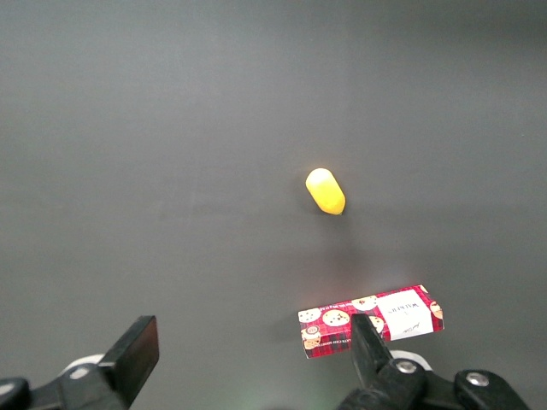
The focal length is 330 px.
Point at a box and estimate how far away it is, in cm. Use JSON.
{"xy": [402, 313], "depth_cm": 55.4}
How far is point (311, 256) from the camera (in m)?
0.607
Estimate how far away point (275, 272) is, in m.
0.613
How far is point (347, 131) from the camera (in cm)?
55.7
